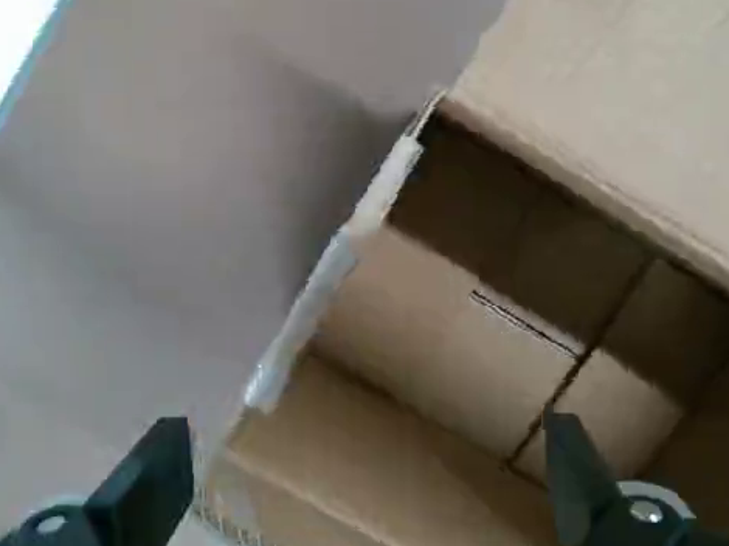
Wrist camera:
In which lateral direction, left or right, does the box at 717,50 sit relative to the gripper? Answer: right
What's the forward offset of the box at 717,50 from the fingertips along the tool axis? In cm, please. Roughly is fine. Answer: 12 centimeters
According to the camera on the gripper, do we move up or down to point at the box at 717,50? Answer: up
